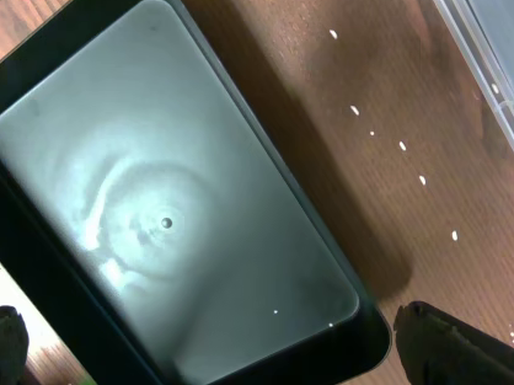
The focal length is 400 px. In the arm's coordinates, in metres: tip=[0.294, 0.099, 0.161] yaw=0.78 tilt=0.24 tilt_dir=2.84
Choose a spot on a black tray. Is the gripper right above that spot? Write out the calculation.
Black tray: pixel (107, 166)
Spot straight below the gripper: (235, 173)
Error right in the image: about -0.087 m
Error up in the image: about 0.002 m
Image right, in the arm's axes = (cos(yaw), sin(yaw)) = (cos(0.78), sin(0.78)) = (0.711, 0.703)
Image up, in the arm's axes = (-sin(yaw), cos(yaw)) = (-0.703, 0.711)
Move = error right * image right + error up * image up = -0.087 * (0.711, 0.703) + 0.002 * (-0.703, 0.711) = (-0.063, -0.060) m
New position = tip + move = (0.294, 0.099) + (-0.063, -0.060) = (0.231, 0.039) m
Distance to move = sqrt((-0.063)^2 + (-0.060)^2) = 0.087 m
Lined up (within 0.02 m)? 0.087 >= 0.02, so no
